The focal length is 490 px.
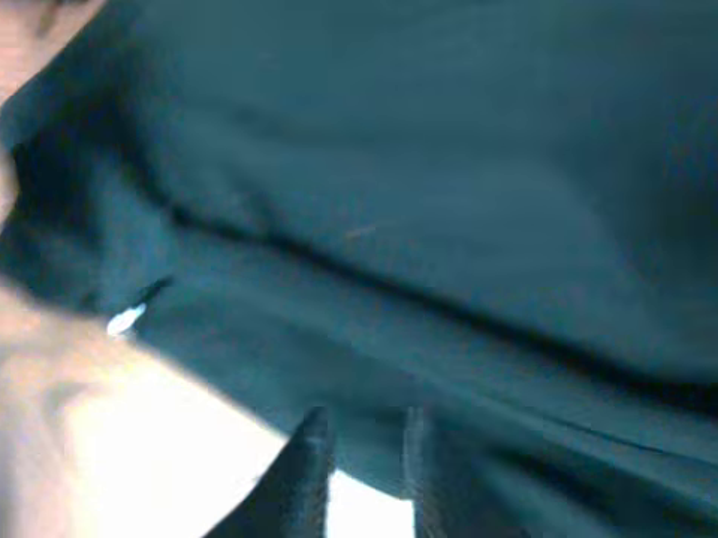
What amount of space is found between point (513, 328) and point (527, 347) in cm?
1.0

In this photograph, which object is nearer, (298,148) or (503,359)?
(503,359)

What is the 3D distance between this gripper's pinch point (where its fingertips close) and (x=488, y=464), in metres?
0.144

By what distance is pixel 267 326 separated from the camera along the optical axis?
0.911 ft

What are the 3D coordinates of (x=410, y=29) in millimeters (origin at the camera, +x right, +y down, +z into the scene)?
(28, -130, 261)

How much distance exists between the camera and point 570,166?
0.708ft

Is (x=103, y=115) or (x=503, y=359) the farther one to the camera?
(x=103, y=115)

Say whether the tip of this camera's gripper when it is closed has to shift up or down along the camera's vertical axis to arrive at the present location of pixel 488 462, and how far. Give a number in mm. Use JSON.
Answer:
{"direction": "down", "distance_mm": 53}

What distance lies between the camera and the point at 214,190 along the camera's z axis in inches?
12.23

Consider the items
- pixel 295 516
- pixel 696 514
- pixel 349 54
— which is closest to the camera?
pixel 295 516

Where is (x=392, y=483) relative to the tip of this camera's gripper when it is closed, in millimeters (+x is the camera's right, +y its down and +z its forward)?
(14, 69, 139)

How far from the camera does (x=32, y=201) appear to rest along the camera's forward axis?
346mm

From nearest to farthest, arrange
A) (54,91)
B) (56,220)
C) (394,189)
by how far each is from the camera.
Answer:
(394,189) → (56,220) → (54,91)

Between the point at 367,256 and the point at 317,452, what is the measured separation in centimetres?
18.7

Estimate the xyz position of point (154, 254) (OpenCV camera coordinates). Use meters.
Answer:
(-0.136, -0.010, 0.327)

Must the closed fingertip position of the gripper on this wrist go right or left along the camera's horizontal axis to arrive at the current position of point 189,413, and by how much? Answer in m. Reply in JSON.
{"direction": "left", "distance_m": 0.106}

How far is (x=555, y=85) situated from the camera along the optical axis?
0.732 feet

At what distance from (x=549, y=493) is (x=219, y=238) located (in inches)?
8.91

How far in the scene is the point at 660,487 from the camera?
186 millimetres

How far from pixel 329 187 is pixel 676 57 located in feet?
0.569

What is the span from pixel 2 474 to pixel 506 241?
409mm

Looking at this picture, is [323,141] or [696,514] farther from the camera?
[323,141]

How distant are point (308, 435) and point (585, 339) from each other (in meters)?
0.165

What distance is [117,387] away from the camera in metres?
0.330

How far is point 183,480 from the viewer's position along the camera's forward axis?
0.965 ft

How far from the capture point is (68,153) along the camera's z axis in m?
0.359

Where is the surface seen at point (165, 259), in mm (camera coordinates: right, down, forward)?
(-127, -6, 322)
